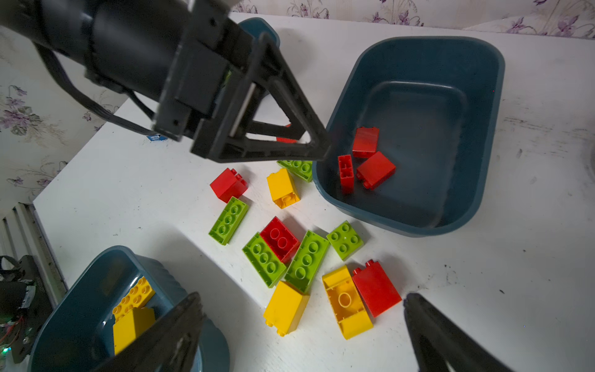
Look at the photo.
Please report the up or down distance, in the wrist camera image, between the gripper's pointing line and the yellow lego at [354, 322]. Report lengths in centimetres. In tool coordinates, the vertical delta from the gripper's pointing axis to the yellow lego at [354, 322] is 12.2 cm down.
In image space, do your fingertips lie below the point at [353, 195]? Yes.
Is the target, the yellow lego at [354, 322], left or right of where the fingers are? In the photo, the yellow lego at [354, 322] is found to the right of the gripper.
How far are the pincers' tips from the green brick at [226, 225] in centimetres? Right now, the green brick at [226, 225] is 24.9 cm from the gripper tips.
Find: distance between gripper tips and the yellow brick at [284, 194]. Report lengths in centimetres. Measured from the fingertips, the yellow brick at [284, 194] is 19.1 cm away.
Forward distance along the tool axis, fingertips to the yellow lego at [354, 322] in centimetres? The remaining forward travel before the fingers are even with the yellow lego at [354, 322] is 6.6 cm.
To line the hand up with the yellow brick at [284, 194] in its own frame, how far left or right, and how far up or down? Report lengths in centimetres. To center the yellow brick at [284, 194] on the tool axis, the gripper moves 2.0 cm left and 5.1 cm down.
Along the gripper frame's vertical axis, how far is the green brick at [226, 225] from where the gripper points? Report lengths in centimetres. The up/down move of the end effector in its own frame that lines it up with the green brick at [226, 225] is 10.7 cm down.
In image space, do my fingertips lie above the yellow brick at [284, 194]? No.
